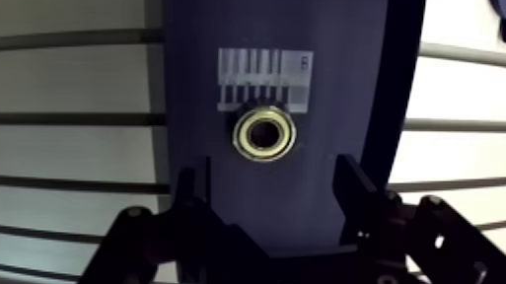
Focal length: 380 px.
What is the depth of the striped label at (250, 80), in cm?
21.1
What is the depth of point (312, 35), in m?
0.19
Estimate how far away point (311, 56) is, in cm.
19.3
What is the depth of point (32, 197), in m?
0.25
